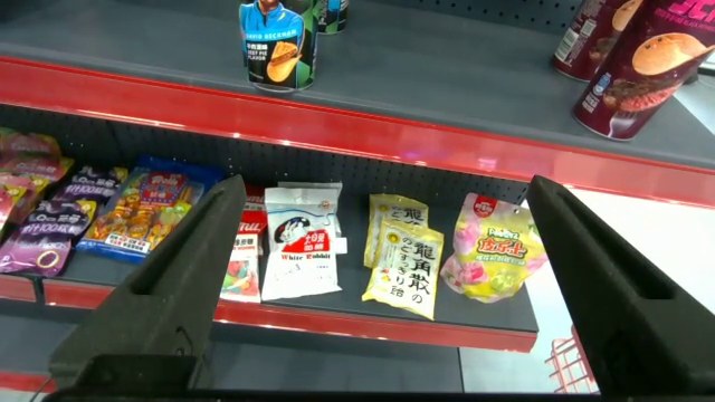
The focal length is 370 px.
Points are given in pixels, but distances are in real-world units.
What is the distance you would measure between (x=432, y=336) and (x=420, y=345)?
14.78 inches

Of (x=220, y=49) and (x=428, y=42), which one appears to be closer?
(x=220, y=49)

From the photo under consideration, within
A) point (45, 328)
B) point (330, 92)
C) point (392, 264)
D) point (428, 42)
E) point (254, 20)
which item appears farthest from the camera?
point (45, 328)

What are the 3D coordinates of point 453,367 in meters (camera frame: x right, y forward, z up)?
(0.260, 0.991, -0.434)

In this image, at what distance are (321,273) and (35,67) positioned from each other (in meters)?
0.480

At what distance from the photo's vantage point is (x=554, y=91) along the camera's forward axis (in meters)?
0.433

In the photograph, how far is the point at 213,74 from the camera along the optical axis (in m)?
0.340

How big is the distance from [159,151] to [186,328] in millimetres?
799

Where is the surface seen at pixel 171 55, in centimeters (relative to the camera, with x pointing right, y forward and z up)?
(-17.7, 35.5, 14.5)

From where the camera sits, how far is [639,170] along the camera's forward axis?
1.228 ft

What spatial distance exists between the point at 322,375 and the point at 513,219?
0.627 m

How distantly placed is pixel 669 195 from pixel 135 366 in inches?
19.52

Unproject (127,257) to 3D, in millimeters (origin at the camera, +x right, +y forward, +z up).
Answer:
(-395, 644, -90)

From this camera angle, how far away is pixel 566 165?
0.370 meters

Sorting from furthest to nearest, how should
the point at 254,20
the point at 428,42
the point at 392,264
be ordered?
the point at 392,264
the point at 428,42
the point at 254,20

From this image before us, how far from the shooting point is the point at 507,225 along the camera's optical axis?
0.620m

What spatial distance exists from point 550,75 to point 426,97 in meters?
0.203

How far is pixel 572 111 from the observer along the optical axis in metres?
0.402

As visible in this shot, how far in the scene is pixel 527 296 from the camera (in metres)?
0.730

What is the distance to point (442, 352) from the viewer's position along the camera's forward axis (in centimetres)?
101.1

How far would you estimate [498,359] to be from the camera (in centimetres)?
111.7

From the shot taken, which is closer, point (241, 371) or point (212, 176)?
point (212, 176)
